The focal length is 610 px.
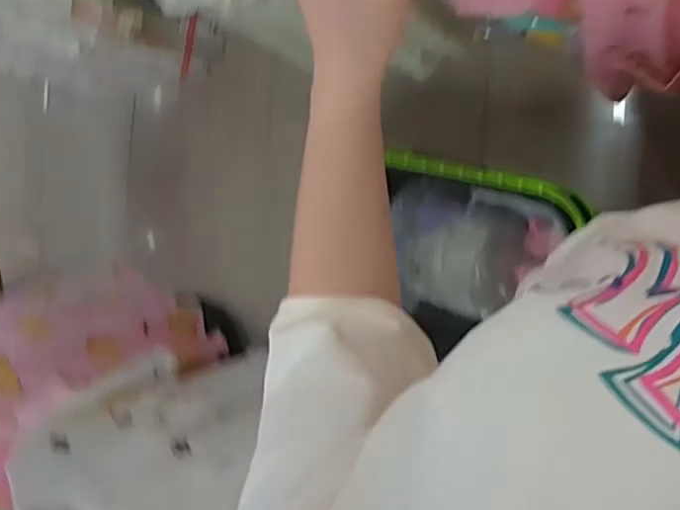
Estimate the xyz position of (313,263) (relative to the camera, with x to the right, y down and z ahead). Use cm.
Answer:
(-1.6, 0.5, 36.2)

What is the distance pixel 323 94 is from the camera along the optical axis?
0.32m

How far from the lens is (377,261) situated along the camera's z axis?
0.37 m

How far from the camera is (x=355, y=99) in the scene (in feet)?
1.05

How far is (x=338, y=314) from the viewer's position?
34.5cm

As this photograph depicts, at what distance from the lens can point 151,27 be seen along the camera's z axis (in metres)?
0.93

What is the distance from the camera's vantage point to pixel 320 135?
1.092 feet

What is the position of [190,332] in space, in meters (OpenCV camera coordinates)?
(-0.284, 0.145, 1.102)

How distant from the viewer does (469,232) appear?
3.780 feet

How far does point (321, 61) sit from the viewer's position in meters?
0.32

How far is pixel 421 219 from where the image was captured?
4.148ft

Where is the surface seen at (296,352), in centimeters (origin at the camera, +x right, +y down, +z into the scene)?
(-2.7, 5.6, 35.2)
